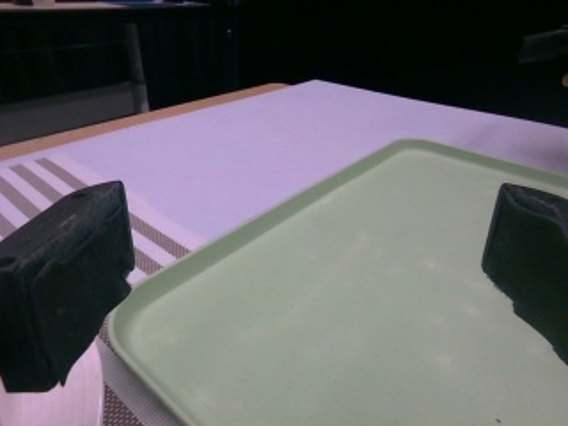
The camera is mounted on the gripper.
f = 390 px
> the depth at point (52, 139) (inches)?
17.4
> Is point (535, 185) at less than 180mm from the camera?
nope
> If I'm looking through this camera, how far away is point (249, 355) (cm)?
18.6
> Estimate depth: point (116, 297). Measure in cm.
8.0
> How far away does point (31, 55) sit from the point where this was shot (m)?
1.060
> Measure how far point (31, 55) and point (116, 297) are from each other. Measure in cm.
127.5
